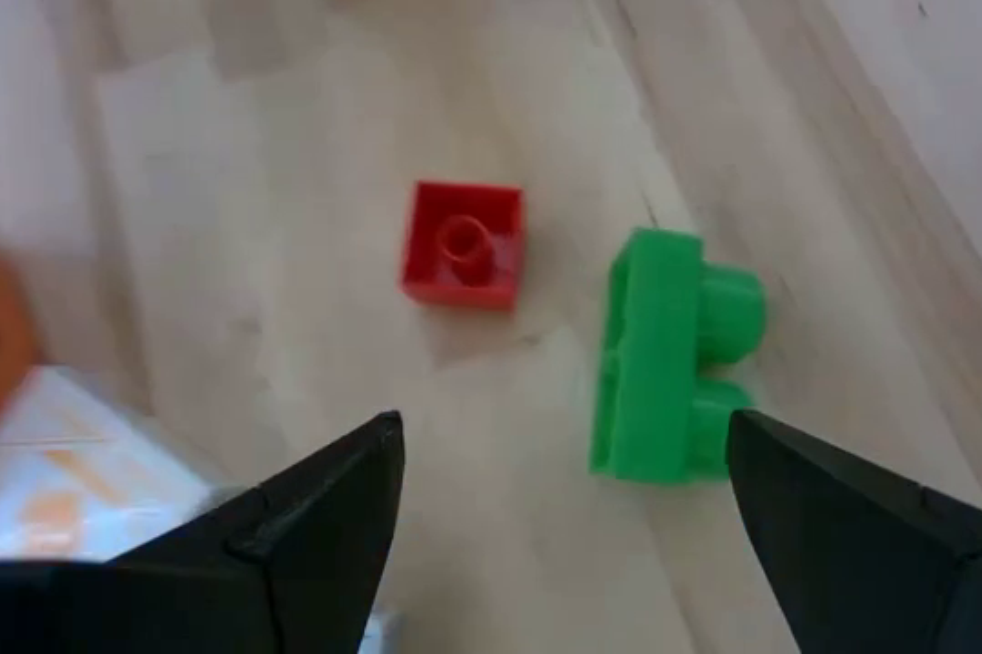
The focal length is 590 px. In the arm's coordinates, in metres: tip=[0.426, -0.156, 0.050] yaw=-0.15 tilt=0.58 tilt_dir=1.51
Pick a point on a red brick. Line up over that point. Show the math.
Red brick: at (465, 245)
Where the gripper would land: (565, 445)
Gap right in the picture ≈ -0.027 m
Gap up in the picture ≈ 0.055 m
Picture right, in the arm's axes = (cos(yaw), sin(yaw)) = (cos(-0.15), sin(-0.15)) = (0.989, -0.149)
Picture up, in the arm's axes = (-sin(yaw), cos(yaw)) = (0.149, 0.989)
Move = gap right × picture right + gap up × picture up = -0.027 × (0.989, -0.149) + 0.055 × (0.149, 0.989) = (-0.019, 0.058) m
Goal = tip + move = (0.426, -0.156) + (-0.019, 0.058) = (0.407, -0.098) m
Length of the move = √((-0.019)² + 0.058²) = 0.061 m
Already lined up (within 0.02 m)? 0.061 ≥ 0.02, so no
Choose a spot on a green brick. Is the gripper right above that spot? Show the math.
Green brick: at (667, 379)
Where the gripper would land: (565, 445)
Gap right in the picture ≈ 0.023 m
Gap up in the picture ≈ 0.014 m
Picture right, in the arm's axes = (cos(yaw), sin(yaw)) = (cos(-0.15), sin(-0.15)) = (0.989, -0.149)
Picture up, in the arm's axes = (-sin(yaw), cos(yaw)) = (0.149, 0.989)
Move = gap right × picture right + gap up × picture up = 0.023 × (0.989, -0.149) + 0.014 × (0.149, 0.989) = (0.025, 0.010) m
Goal = tip + move = (0.426, -0.156) + (0.025, 0.010) = (0.451, -0.146) m
Length of the move = √(0.025² + 0.010²) = 0.027 m
Lined up (within 0.02 m)? 0.027 ≥ 0.02, so no
